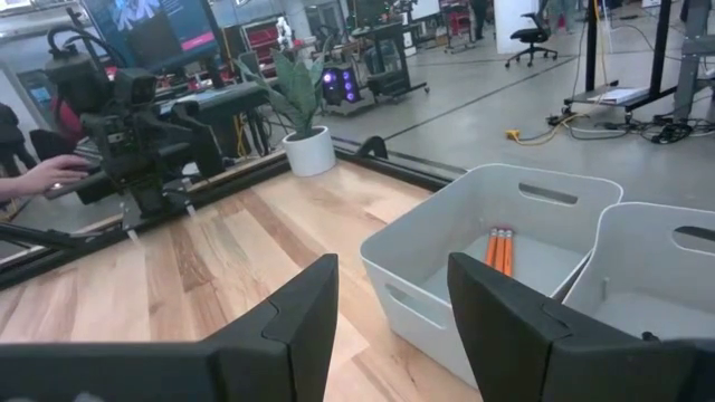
- From the fingertips, how far forward (along the gripper axis) is the white bin located at <542, 202>? Use cm. A rough figure will do.
- 23 cm
- Which way is the white bin located at <542, 202>, left or right of the gripper jaws?
- right
